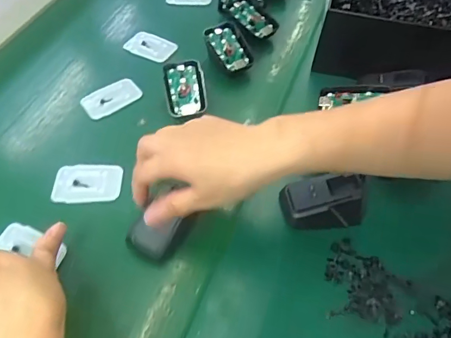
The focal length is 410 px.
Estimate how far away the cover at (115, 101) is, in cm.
50.0
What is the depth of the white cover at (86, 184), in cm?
41.8
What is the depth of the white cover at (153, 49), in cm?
56.0
